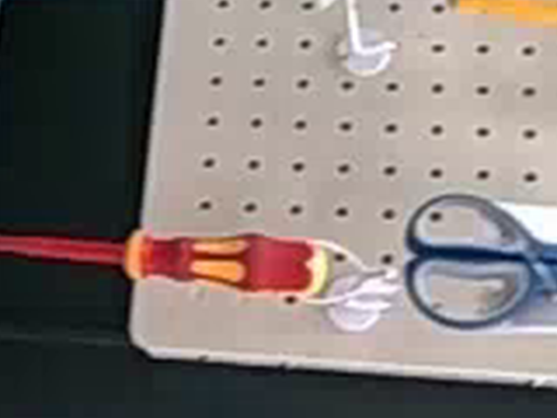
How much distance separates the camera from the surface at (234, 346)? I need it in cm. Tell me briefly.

It's 46.2 cm away.

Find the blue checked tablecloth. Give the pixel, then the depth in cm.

I can't find the blue checked tablecloth in this picture.

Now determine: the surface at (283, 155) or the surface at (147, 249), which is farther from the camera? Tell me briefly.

It would be the surface at (283, 155).

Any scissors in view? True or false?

True.

